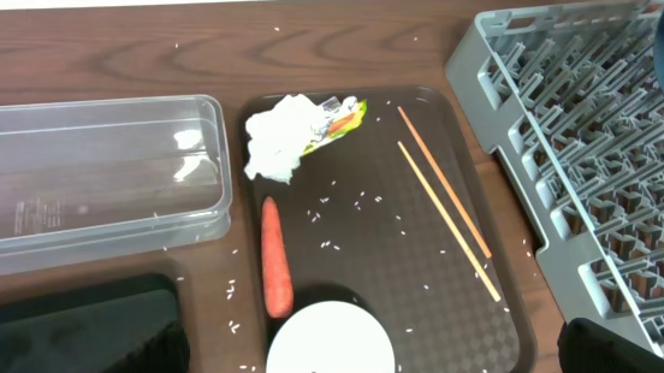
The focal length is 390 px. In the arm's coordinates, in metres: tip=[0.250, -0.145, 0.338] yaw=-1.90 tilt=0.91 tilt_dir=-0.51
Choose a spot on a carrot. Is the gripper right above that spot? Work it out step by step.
Carrot: at (278, 285)
Going straight down, the gripper lands at: (297, 370)
Error right in the picture ≈ -0.027 m
Error up in the picture ≈ 0.079 m
Picture right, in the arm's axes = (cos(yaw), sin(yaw)) = (cos(-1.90), sin(-1.90)) = (-0.323, -0.946)
Picture up, in the arm's axes = (-sin(yaw), cos(yaw)) = (0.946, -0.323)
Move = error right * picture right + error up * picture up = -0.027 * (-0.323, -0.946) + 0.079 * (0.946, -0.323) = (0.083, 0.000) m
New position = tip + move = (0.250, -0.145) + (0.083, 0.000) = (0.333, -0.145) m
Length of the move = sqrt(0.083^2 + 0.000^2) = 0.083 m
Lined up (within 0.02 m)? 0.083 >= 0.02, so no
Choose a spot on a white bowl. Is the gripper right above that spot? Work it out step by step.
White bowl: at (331, 353)
Going straight down, the gripper lands at: (297, 370)
Error right in the picture ≈ 0.033 m
Error up in the picture ≈ 0.018 m
Picture right, in the arm's axes = (cos(yaw), sin(yaw)) = (cos(-1.90), sin(-1.90)) = (-0.323, -0.946)
Picture up, in the arm's axes = (-sin(yaw), cos(yaw)) = (0.946, -0.323)
Move = error right * picture right + error up * picture up = 0.033 * (-0.323, -0.946) + 0.018 * (0.946, -0.323) = (0.006, -0.037) m
New position = tip + move = (0.250, -0.145) + (0.006, -0.037) = (0.256, -0.182) m
Length of the move = sqrt(0.006^2 + (-0.037)^2) = 0.037 m
Lined up (within 0.02 m)? 0.037 >= 0.02, so no
